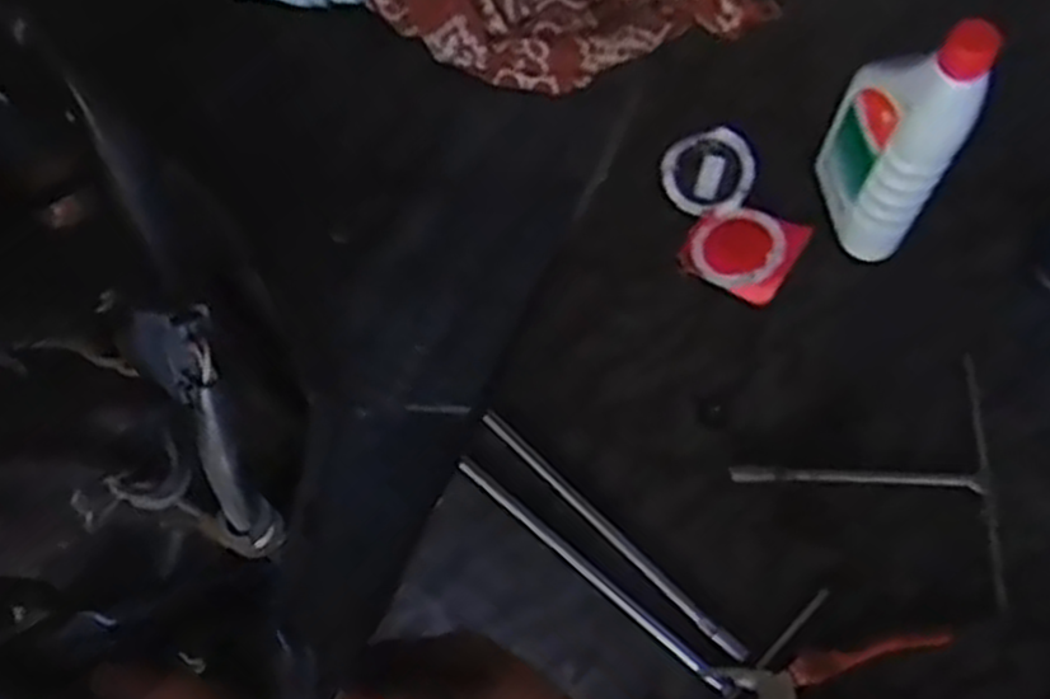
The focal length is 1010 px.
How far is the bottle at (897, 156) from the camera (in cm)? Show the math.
Edge pixels: (985, 20), (843, 253)
True size ~ 18.4 cm
Apparent size = sqrt((985 - 843)**2 + (253 - 20)**2) = 273 px
Depth = focal length * true size / apparent size = 1010 * 18.4 / 273 = 68.1 cm
